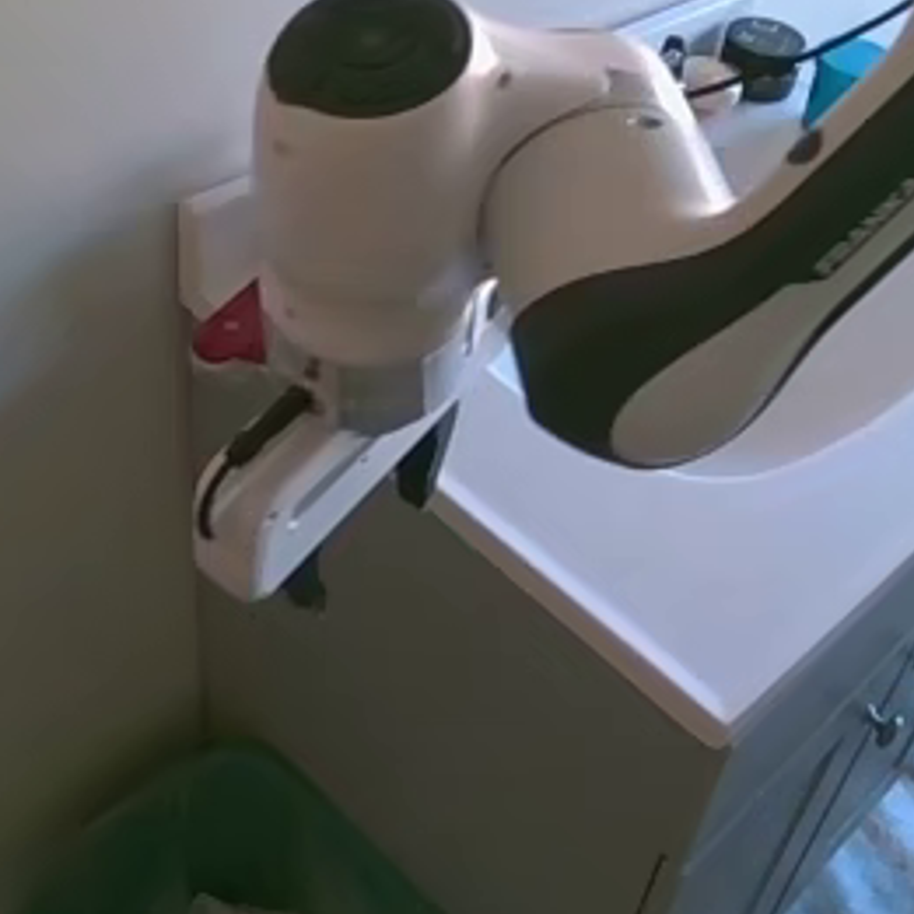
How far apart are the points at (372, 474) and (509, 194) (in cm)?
17.6
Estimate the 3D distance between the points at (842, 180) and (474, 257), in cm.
14.6
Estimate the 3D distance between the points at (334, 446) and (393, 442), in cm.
6.0
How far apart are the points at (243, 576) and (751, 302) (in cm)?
26.6
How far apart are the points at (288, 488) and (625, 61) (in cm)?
22.0
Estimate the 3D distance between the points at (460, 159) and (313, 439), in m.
0.161
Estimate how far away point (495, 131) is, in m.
0.490
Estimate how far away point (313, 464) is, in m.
0.582
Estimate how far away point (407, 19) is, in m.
0.483
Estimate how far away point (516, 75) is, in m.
0.489
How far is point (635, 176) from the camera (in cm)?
49.8
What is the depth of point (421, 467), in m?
0.743
